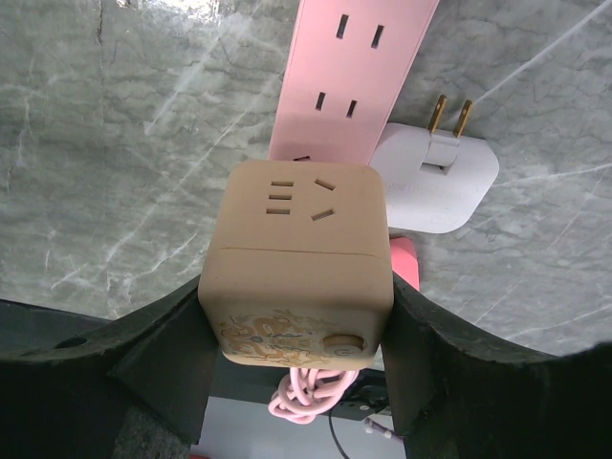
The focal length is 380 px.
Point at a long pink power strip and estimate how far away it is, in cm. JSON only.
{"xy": [354, 47], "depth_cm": 13.1}
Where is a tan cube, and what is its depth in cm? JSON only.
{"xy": [296, 287], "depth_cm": 10.4}
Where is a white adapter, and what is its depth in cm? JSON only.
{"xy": [438, 174], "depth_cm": 18.4}
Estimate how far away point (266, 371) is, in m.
0.369
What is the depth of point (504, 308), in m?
0.294
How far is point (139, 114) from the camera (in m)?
0.180
